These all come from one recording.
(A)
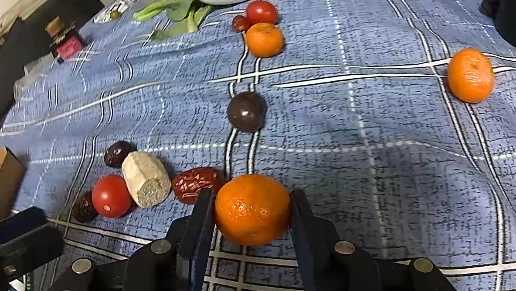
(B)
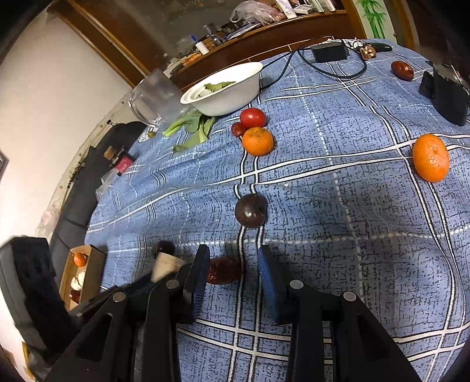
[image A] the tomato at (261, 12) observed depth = 25 cm
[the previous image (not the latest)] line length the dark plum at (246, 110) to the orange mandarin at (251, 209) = 8 cm
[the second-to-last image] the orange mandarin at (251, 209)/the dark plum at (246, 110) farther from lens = the dark plum
